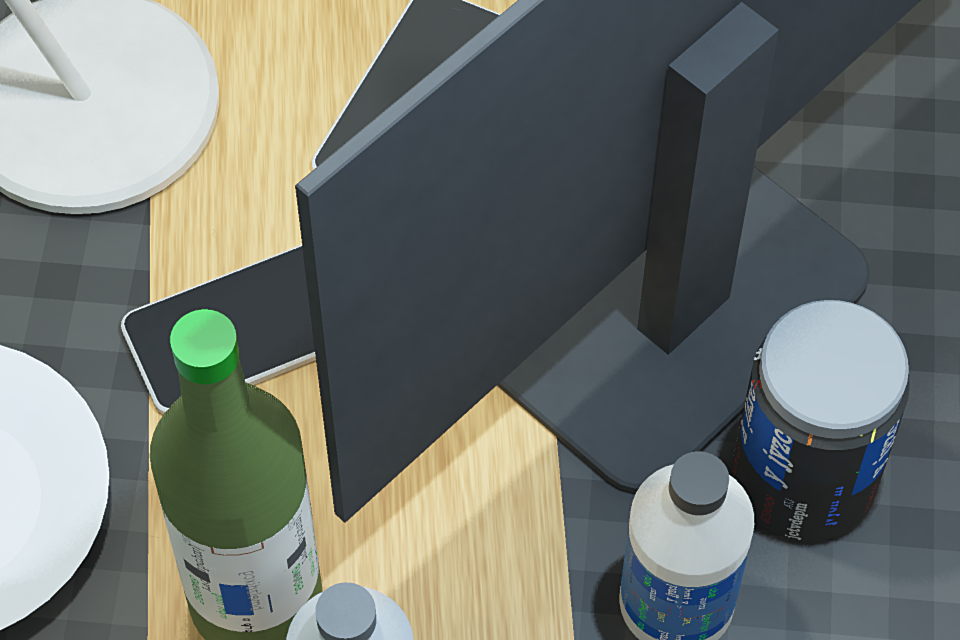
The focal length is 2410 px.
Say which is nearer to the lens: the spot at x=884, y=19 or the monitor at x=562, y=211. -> That would be the monitor at x=562, y=211.
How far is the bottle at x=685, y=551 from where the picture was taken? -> Somewhere near 125 centimetres.
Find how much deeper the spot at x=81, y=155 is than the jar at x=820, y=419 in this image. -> 23 centimetres more distance.
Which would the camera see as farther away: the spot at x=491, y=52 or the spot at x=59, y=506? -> The spot at x=59, y=506 is further.
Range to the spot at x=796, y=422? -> 127 centimetres.
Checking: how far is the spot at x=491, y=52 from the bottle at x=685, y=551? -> 33 centimetres
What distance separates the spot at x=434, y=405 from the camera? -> Maybe 127 centimetres.
